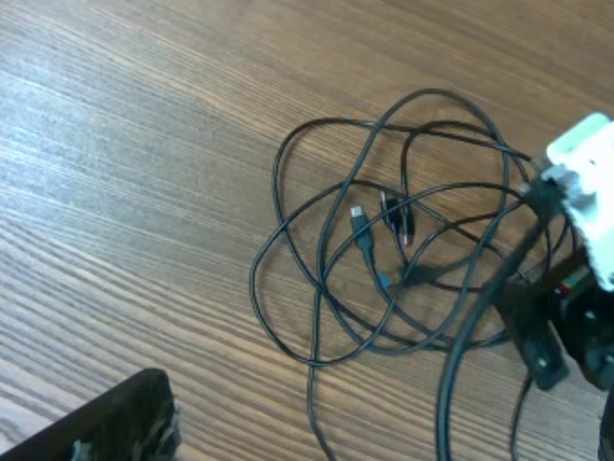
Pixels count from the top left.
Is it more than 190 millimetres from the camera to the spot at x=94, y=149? Yes
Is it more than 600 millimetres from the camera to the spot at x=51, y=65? No
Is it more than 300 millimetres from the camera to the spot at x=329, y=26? Yes
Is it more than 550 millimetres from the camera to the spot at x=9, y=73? No
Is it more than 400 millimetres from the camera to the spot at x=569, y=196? No
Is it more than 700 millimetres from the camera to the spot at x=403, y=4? No
